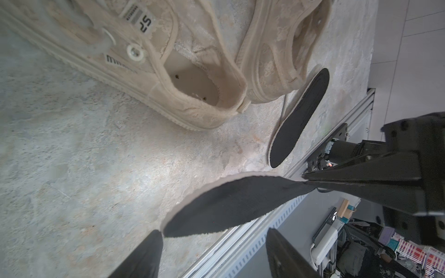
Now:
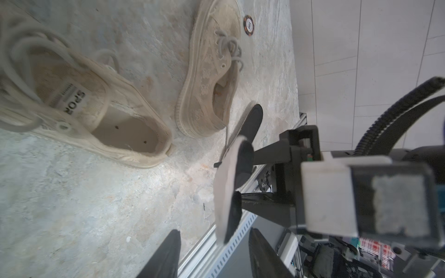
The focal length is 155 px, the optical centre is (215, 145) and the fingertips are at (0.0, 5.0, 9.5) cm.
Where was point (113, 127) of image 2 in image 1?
[173, 76]
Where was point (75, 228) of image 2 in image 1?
[131, 185]
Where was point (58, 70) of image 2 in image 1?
out of view
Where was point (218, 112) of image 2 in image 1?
[295, 65]
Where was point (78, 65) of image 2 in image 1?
out of view
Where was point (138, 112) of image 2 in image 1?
[201, 59]
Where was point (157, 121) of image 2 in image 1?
[228, 67]
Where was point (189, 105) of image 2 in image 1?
[256, 57]
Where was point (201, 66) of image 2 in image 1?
[278, 1]
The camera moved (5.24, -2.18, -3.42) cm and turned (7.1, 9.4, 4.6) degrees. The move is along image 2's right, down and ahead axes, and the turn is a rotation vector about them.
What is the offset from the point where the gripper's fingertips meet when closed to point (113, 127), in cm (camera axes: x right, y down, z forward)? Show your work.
Same point in image 1: (173, 76)
Lens distortion: small
With the camera's turn undone = (173, 76) rotated by (-7.1, -9.4, -4.6) degrees = (142, 99)
Shift in x = 142 - 113 = 29 px
Pixels from centre = 142 - 215 = -73 px
Depth = (focal length · move right - pixels from centre · move ahead) / shift = (155 · 5.24 - (-73) · (-3.42)) / 29 = (812.2 - 249.66) / 29 = 562.54 / 29 = 19.4 cm
Right of the camera = (x - centre x) · depth / focal length = (113 - 215) · 19.4 / 155 = -12.8 cm
Down from the camera = (y - centre y) · depth / focal length = (127 - 145) · 19.4 / 155 = -2.3 cm
From the fingertips = (right, down, depth) - fingertips = (-12.8, -2.3, 19.4) - (0.0, 5.0, 9.5) = (-12.8, -7.3, 9.9) cm
Between the fingers? no
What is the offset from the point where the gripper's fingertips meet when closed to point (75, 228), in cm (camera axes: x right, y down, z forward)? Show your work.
Same point in image 1: (131, 185)
Lens distortion: small
With the camera's turn undone = (131, 185) rotated by (-7.1, -9.4, -4.6) degrees = (94, 221)
Shift in x = 94 - 75 = 19 px
Pixels from centre = 94 - 215 = -121 px
Depth = (focal length · move right - pixels from centre · move ahead) / shift = (155 · 5.24 - (-121) · (-3.42)) / 19 = (812.2 - 413.82) / 19 = 398.38 / 19 = 21.0 cm
Right of the camera ≈ -19.0 cm
Down from the camera ≈ 10.4 cm
From the fingertips = (right, down, depth) - fingertips = (-19.0, 10.4, 21.0) - (0.0, 5.0, 9.5) = (-19.0, 5.4, 11.5) cm
Between the fingers? no
